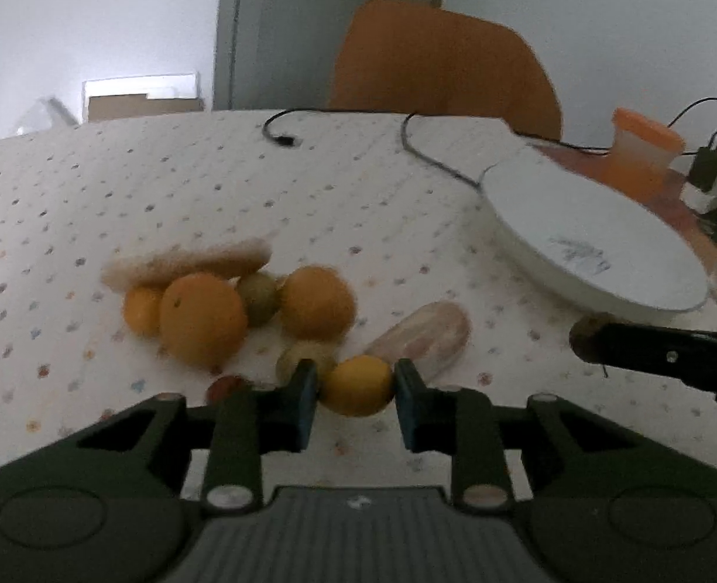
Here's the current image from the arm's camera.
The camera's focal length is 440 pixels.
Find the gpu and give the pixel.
no gpu visible

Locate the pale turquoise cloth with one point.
no pale turquoise cloth in view

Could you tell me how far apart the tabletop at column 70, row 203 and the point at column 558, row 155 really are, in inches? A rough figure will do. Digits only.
23

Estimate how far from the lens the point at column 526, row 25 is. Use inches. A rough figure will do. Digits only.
43

